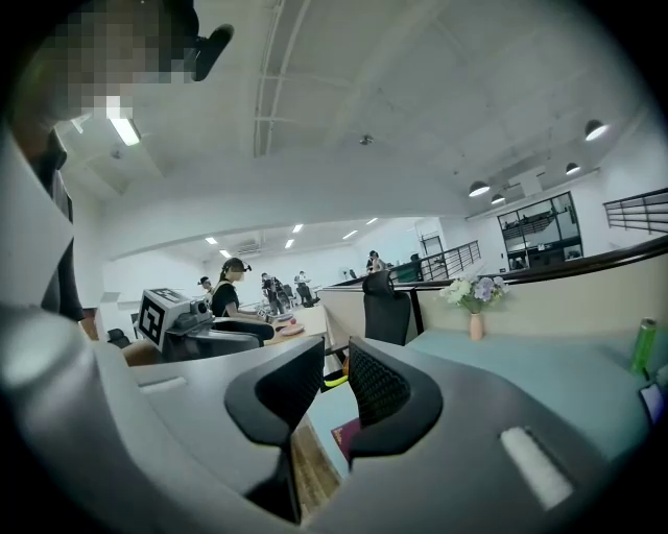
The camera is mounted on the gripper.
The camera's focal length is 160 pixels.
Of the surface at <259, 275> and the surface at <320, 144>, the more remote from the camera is the surface at <259, 275>.
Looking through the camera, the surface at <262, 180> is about 2.16m away.
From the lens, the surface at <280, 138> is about 2.00m away.
